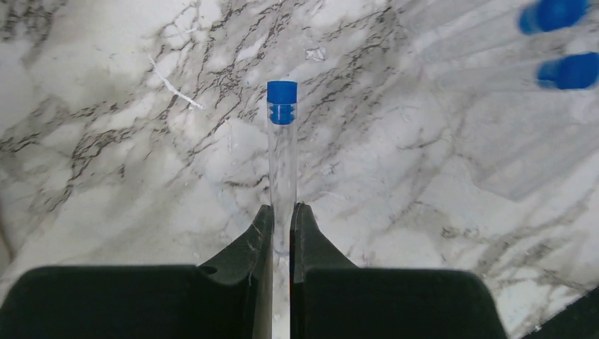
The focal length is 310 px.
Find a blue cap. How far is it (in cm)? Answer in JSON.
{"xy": [571, 72], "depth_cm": 10.8}
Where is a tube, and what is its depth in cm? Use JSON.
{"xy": [281, 90], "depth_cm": 12.3}
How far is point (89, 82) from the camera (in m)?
0.16
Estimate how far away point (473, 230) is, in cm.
21.8
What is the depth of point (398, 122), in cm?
19.1
